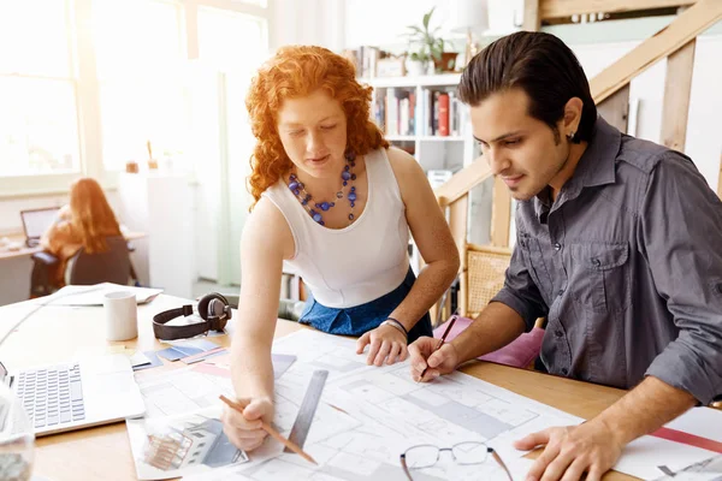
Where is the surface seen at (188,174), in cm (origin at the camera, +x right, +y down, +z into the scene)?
(-147, -56, 490)

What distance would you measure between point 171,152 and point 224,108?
2.05 ft

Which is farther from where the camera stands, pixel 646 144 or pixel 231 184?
pixel 231 184

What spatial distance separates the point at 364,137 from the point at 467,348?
24.2 inches

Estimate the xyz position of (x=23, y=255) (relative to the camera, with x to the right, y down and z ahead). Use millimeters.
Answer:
(-2139, 95, 3635)

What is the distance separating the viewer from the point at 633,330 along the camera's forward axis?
1.14m

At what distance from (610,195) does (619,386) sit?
39 centimetres

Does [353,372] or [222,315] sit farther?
[222,315]

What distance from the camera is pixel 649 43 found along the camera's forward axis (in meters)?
2.02

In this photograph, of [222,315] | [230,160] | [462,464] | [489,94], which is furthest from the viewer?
[230,160]

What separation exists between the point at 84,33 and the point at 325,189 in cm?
347

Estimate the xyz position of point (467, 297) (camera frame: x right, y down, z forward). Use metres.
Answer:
(0.46, 0.25, 2.49)

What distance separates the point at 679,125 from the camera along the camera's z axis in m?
2.05

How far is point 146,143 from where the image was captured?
469 cm

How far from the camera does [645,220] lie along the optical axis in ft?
3.31

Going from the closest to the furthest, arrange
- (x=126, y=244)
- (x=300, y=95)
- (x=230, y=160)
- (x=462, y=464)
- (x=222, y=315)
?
(x=462, y=464)
(x=300, y=95)
(x=222, y=315)
(x=126, y=244)
(x=230, y=160)

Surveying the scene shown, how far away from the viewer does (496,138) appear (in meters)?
1.06

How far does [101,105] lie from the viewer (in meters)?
4.40

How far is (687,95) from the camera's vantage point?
6.63 feet

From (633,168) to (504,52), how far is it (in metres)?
0.32

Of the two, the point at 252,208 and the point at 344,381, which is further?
the point at 252,208

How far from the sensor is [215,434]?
0.95 meters

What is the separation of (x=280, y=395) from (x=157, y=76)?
13.5 feet
